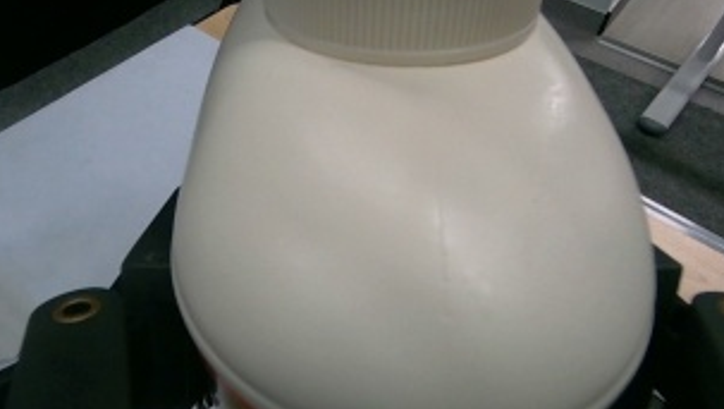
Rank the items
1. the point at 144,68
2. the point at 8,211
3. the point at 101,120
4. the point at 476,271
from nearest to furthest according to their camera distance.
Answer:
the point at 476,271 < the point at 8,211 < the point at 101,120 < the point at 144,68

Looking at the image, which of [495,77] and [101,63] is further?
[101,63]

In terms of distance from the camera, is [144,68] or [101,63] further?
[101,63]

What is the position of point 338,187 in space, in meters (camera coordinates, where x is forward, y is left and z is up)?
(0.062, 0.003, 0.002)

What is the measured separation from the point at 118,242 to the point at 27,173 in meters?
0.115

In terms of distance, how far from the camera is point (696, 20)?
5.360 feet

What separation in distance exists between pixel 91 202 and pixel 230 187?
382 millimetres

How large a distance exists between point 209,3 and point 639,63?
50.56 inches

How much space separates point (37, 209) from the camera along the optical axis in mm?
388

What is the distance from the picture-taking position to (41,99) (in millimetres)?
1315

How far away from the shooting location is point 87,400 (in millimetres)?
55

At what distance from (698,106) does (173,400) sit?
1641mm

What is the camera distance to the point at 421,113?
0.222ft

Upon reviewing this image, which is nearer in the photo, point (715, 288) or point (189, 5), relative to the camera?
point (715, 288)

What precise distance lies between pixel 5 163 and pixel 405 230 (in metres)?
0.467

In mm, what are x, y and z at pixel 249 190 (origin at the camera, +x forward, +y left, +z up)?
(65, 14, 2)

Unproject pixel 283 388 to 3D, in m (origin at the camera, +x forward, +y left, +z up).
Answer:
(0.059, 0.009, -0.021)

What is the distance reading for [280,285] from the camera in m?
0.060

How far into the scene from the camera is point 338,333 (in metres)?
0.058

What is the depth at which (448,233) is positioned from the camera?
6.1 centimetres

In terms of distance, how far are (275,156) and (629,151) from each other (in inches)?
55.83

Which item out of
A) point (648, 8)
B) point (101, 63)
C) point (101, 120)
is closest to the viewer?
point (101, 120)

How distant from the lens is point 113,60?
4.602ft
